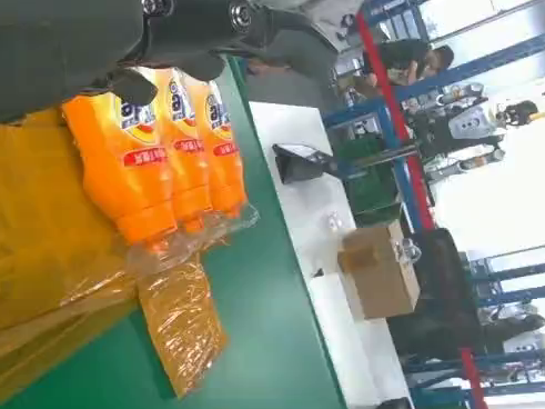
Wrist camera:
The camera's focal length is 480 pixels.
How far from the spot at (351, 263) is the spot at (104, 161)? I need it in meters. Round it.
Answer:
approximately 0.83 m
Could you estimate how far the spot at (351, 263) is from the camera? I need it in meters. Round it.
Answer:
approximately 1.13 m
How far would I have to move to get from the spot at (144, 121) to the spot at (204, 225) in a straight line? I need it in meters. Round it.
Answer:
approximately 0.13 m
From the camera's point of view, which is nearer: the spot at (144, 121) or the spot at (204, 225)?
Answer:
the spot at (144, 121)
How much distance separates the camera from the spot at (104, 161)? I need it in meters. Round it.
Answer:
approximately 0.39 m
